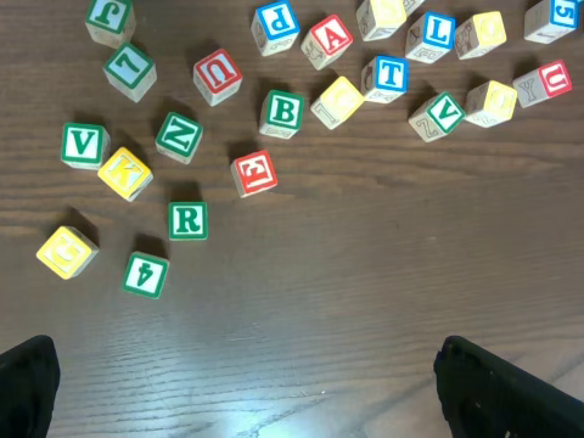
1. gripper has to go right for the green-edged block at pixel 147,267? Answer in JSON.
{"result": false}
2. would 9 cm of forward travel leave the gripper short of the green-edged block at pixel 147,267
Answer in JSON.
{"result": true}
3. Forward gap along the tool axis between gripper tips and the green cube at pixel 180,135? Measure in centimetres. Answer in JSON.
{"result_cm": 24.2}
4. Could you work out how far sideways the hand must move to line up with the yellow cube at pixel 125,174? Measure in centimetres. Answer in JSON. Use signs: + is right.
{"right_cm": -9.2}
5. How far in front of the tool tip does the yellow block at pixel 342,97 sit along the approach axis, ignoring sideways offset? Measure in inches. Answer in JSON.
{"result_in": 11.0}
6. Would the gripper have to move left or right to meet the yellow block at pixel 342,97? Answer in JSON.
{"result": "right"}
